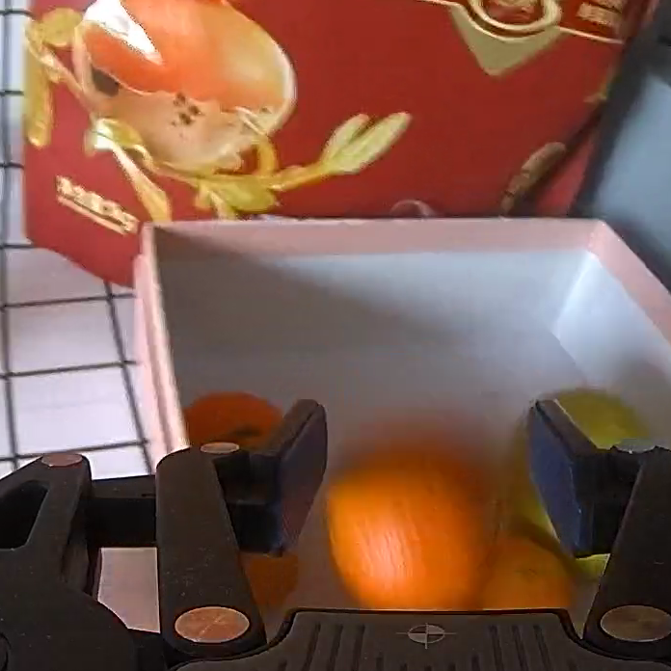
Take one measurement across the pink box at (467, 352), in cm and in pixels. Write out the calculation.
Actual span ≈ 8.7 cm
Endpoints: (466, 439), (469, 221)
Apparent span = sqrt((469 - 466)^2 + (439 - 221)^2) = 218 px
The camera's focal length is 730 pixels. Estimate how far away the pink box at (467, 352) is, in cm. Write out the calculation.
Distance = focal length * actual span / apparent span = 730 * 8.7 / 218 = 29.1 cm
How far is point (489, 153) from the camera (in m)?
0.283
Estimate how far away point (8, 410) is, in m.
0.225
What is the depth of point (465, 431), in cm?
28.1
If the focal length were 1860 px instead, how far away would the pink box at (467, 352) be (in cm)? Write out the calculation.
Distance = focal length * actual span / apparent span = 1860 * 8.7 / 218 = 74.2 cm
